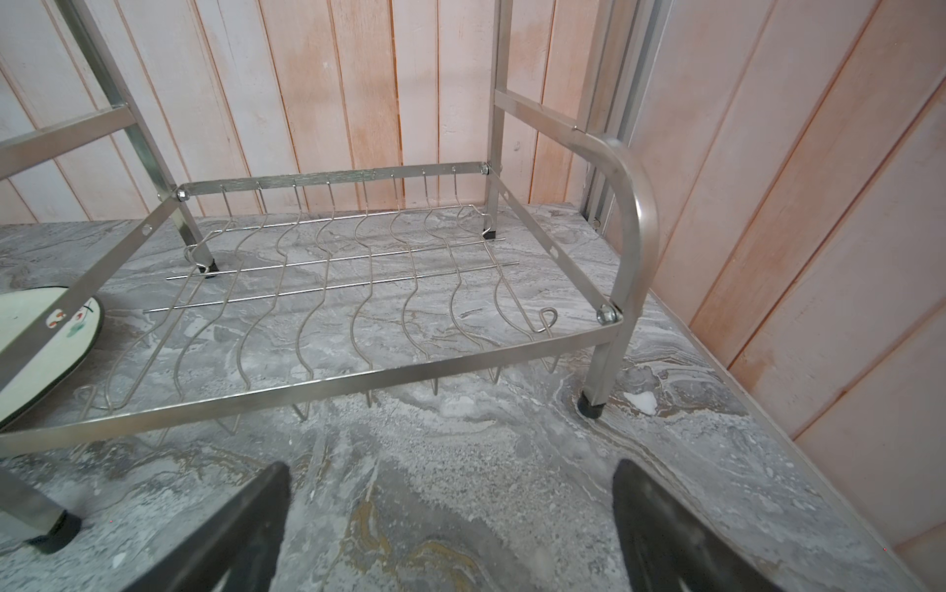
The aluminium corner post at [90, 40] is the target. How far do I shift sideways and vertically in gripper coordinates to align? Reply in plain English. To center the aluminium corner post at [90, 40] on the tool axis, the gripper moves 0.253 meters left and 0.132 meters up.
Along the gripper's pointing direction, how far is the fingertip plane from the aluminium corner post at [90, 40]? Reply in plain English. The forward distance from the fingertips along the gripper's pointing direction to the aluminium corner post at [90, 40] is 0.227 meters.
